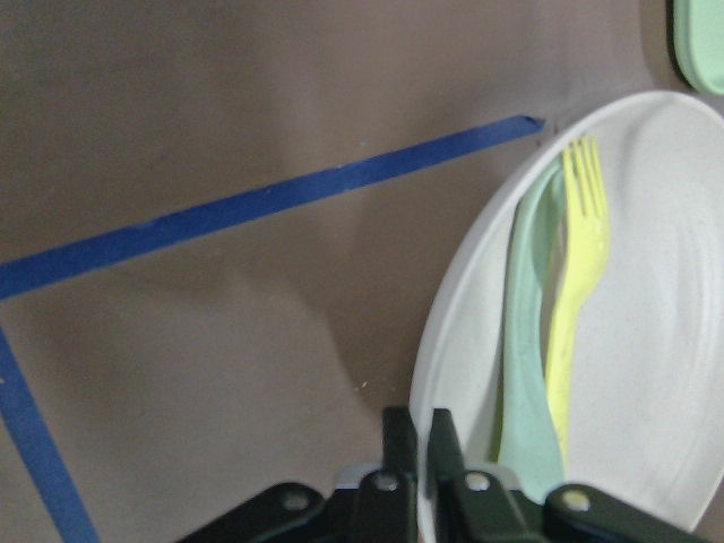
The distance between the camera and point (x=480, y=496) comes out to 4 in.
Seen from the camera, point (x=390, y=523) lies at a depth of 4 in.
The camera is separated from point (x=14, y=496) by 7 in.
The distance from the camera to point (x=544, y=333) is 8 in.
